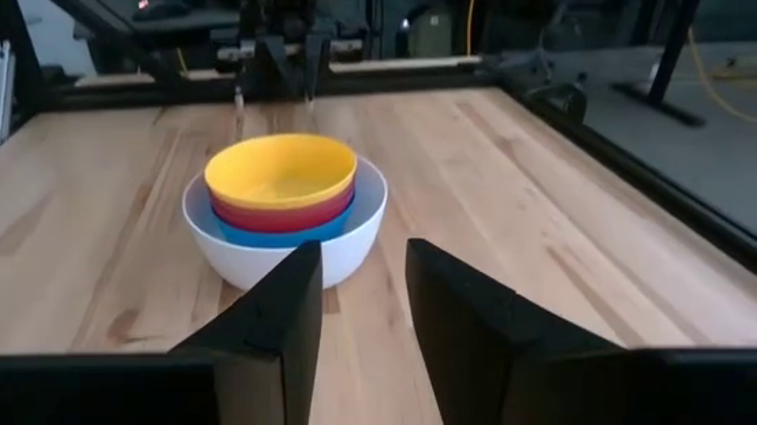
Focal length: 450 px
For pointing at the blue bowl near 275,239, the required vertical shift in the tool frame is down.
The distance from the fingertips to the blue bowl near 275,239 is 0.209 m.
